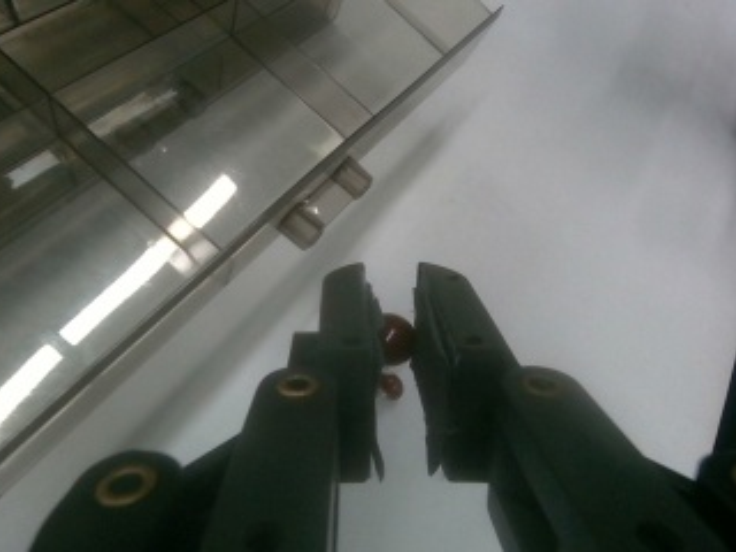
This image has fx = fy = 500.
**Between the small red bead at (401, 334) and the spot at (599, 118), what's closest to the camera?**
The small red bead at (401, 334), by the look of it.

**depth from camera for the spot at (231, 116)
In millimeters, please.**
The spot at (231, 116) sits about 206 millimetres away.

**Distance of the spot at (313, 102) from the lens in millimeters?**
Estimated at 224 millimetres.

**Looking at this photo, what's the depth of the spot at (47, 111) in millimeters?**
Depth: 135 millimetres.

**how far past the spot at (141, 417) is the spot at (201, 231), depth-wise
In millimeters, please.**
Around 32 millimetres deeper.

**Check: the spot at (599, 143) nearer than 210 millimetres to camera?**
Nope

